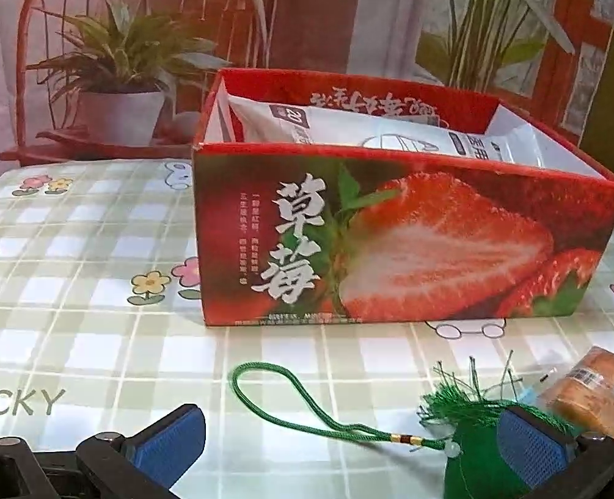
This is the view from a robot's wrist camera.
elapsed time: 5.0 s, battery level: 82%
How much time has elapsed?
5.0 s

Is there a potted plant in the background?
Yes, there is.

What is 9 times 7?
63

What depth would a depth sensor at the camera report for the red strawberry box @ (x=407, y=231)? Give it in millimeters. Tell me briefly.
278mm.

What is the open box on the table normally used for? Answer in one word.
Packaging

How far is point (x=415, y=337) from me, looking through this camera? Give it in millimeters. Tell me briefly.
Somewhere near 314mm.

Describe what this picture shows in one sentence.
A red box with strawberries printed on it stands on a checked tablecloth, with a green tasselled pouch and a small wrapped item in front of it and gripper fingers at the bottom edge.

